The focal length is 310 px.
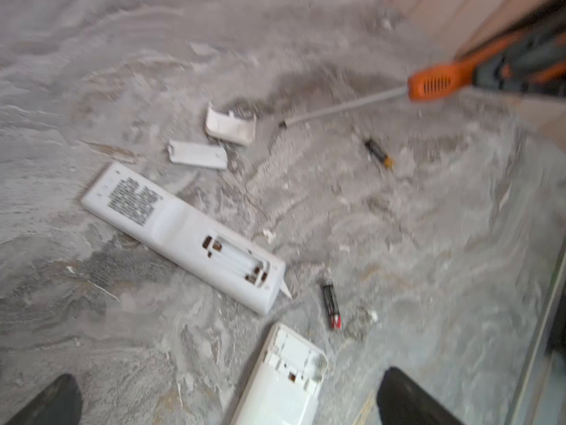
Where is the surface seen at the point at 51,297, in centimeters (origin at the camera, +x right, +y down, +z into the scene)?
(-17.8, 6.1, 20.7)

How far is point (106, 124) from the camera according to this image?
0.284 metres

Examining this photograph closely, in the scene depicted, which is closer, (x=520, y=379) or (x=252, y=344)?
(x=252, y=344)

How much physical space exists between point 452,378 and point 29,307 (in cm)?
37.5

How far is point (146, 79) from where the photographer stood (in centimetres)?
32.6

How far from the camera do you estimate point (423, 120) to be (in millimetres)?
493

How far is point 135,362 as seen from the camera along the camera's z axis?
215 mm

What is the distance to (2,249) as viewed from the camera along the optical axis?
0.205 meters

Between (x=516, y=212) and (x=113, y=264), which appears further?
(x=516, y=212)

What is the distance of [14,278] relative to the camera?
0.201 m

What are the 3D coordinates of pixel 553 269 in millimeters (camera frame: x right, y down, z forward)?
(331, 67, 454)

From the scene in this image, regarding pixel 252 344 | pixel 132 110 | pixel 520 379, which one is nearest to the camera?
pixel 252 344

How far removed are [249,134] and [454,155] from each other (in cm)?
30.5

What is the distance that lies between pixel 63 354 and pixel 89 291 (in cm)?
4.4

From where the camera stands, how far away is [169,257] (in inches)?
9.69

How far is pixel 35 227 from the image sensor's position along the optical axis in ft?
0.723

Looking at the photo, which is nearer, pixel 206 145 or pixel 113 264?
pixel 113 264

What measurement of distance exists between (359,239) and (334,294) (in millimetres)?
76

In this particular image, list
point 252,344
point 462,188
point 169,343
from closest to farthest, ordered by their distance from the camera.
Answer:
point 169,343 → point 252,344 → point 462,188

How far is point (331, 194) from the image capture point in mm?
362

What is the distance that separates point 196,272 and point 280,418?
11.9 centimetres

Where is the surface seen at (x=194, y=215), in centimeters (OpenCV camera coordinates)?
(-8.0, 0.3, 26.2)

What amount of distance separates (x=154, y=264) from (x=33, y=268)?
0.093 meters
